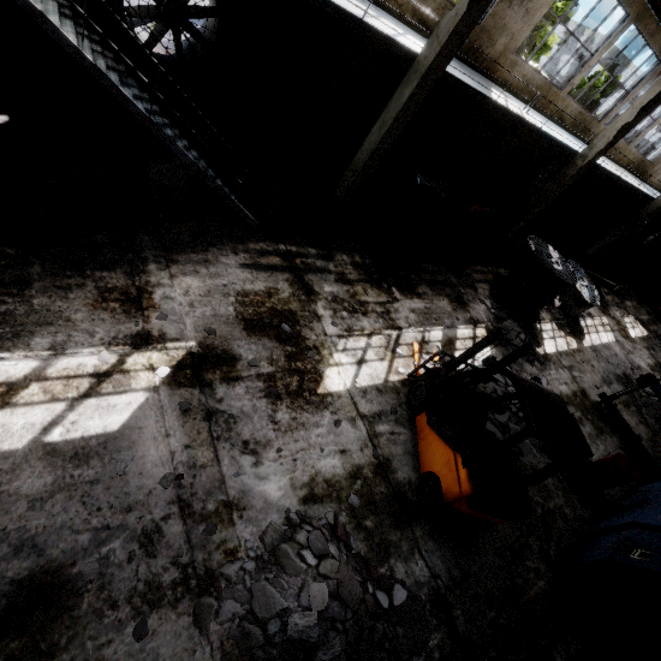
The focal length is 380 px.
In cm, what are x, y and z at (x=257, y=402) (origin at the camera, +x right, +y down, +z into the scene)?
(-115, 112, 607)

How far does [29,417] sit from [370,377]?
5.40 metres

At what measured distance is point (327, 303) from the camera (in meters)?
8.32

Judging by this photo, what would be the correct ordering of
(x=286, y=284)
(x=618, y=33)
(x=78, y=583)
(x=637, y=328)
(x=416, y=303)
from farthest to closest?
(x=637, y=328)
(x=618, y=33)
(x=416, y=303)
(x=286, y=284)
(x=78, y=583)

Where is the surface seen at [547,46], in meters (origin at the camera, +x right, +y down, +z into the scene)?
(17.84, -23.42, 31.50)

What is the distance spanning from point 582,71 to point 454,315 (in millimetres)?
11281

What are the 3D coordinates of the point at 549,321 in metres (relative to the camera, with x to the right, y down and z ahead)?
(7.93, -0.34, 14.12)

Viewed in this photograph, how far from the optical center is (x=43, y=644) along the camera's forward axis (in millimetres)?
3516

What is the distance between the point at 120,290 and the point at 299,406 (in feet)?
11.2

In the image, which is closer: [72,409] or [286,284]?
[72,409]

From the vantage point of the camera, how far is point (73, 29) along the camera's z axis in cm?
464

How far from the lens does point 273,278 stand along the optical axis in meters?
7.91

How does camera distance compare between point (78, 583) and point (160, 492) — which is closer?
point (78, 583)

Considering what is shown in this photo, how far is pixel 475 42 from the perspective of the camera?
1144 centimetres

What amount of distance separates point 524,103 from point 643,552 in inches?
575

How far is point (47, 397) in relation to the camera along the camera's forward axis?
4617 millimetres

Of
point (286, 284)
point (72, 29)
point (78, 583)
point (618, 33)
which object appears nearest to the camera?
point (78, 583)

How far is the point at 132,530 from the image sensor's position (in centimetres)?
433

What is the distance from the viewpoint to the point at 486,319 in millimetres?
11682

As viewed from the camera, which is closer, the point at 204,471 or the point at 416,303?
the point at 204,471

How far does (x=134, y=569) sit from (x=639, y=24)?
67.5 ft

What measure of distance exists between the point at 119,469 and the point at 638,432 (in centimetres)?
1468

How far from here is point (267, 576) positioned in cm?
471
